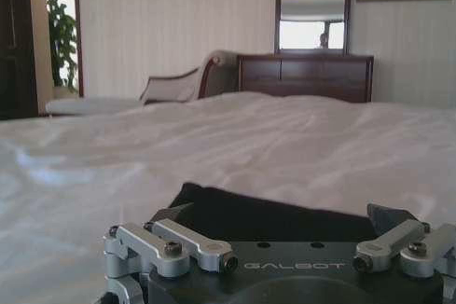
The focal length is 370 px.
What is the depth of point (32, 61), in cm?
456.0
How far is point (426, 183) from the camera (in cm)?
43.3
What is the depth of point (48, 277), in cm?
23.4
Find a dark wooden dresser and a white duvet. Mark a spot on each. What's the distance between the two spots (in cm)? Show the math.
Dark wooden dresser: pixel (341, 77), depth ≈ 300.7 cm
White duvet: pixel (54, 180), depth ≈ 38.3 cm
Gap in the image plane ≈ 97.4 cm
Depth gap = 300.7 - 38.3 = 262.4 cm
Total distance = sqrt(gap in the image plane^2 + depth gap^2) = sqrt(97.4^2 + 262.4^2) = 279.9 cm
